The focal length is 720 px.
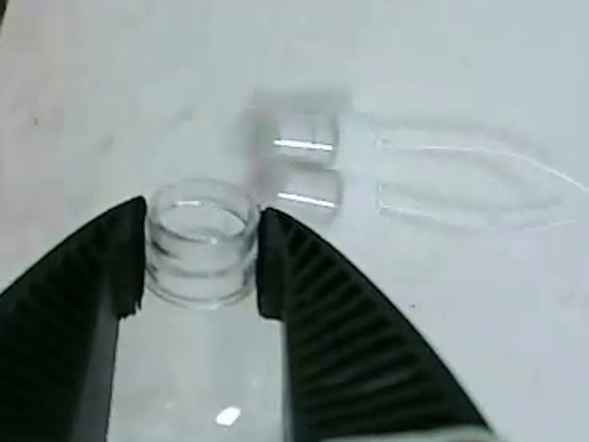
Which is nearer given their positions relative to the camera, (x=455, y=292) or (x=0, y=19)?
(x=0, y=19)

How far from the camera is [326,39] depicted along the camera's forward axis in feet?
0.977

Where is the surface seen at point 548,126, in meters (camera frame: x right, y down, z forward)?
(0.118, -0.045, 0.346)

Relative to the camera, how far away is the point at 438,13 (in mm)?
316

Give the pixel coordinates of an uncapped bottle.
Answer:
(203, 228)

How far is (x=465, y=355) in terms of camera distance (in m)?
0.345

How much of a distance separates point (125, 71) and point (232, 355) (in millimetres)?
121

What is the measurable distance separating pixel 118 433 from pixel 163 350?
3.6 cm

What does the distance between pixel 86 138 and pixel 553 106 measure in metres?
0.215

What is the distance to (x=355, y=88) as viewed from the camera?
1.005 ft

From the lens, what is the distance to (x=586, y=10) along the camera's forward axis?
0.345 meters

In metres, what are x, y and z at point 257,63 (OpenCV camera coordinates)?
(-0.015, -0.064, 0.288)

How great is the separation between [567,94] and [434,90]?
0.233ft

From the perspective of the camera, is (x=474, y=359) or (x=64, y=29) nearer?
(x=64, y=29)

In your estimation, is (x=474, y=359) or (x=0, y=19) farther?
(x=474, y=359)

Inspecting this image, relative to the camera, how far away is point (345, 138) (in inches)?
11.72

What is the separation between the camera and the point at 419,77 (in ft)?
1.039

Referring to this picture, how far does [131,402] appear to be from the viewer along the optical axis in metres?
0.282
